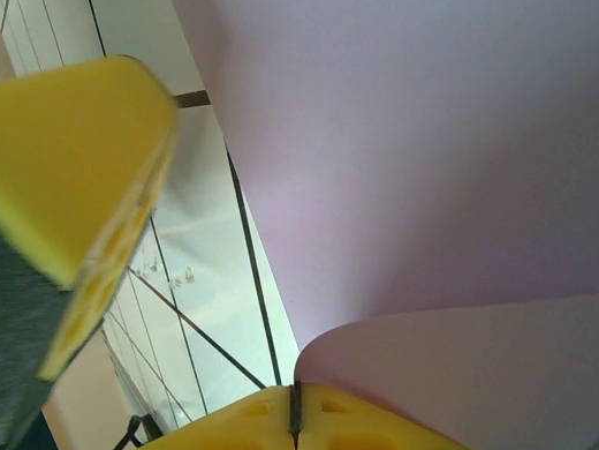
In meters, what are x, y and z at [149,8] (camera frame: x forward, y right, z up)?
(0.138, -0.046, 0.065)

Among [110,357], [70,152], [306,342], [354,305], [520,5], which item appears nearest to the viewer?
[520,5]

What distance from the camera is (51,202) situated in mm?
70

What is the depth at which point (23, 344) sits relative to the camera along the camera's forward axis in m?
0.07

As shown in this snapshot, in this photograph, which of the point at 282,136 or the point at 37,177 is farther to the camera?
the point at 282,136

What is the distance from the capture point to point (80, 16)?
20.5 cm

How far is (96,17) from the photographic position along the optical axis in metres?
0.18

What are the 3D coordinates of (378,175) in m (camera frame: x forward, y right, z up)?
(0.078, 0.013, 0.008)

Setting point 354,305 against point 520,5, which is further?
point 354,305

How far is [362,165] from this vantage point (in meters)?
0.08

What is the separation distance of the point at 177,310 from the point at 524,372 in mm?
194

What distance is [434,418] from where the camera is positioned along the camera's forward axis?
0.234 feet

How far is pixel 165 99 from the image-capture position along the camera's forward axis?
87 millimetres

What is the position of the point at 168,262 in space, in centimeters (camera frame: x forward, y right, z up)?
(21.3, -6.2, -1.8)

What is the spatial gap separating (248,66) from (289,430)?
0.08 m

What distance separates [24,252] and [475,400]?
0.07 metres

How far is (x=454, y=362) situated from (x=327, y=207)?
0.04 m

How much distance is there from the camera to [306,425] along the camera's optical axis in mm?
71

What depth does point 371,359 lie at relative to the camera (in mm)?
83

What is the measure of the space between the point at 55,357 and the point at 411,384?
6.6cm

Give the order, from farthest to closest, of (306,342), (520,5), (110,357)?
(110,357) > (306,342) > (520,5)

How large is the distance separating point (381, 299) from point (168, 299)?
175 millimetres

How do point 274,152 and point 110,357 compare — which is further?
point 110,357
